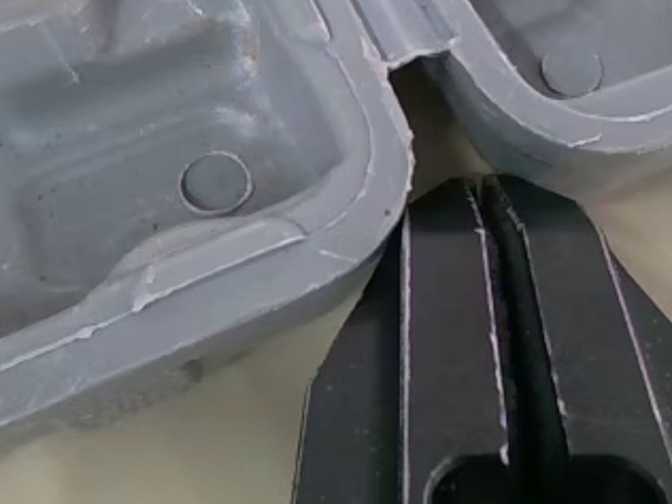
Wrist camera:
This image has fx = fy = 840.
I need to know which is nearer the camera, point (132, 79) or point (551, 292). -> Point (551, 292)
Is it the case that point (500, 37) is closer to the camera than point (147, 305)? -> No
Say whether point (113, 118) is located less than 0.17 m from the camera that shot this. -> Yes
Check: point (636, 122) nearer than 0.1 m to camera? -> Yes
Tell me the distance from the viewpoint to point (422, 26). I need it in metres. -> 0.09 m
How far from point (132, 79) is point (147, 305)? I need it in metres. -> 0.03 m
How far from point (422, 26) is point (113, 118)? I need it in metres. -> 0.04 m
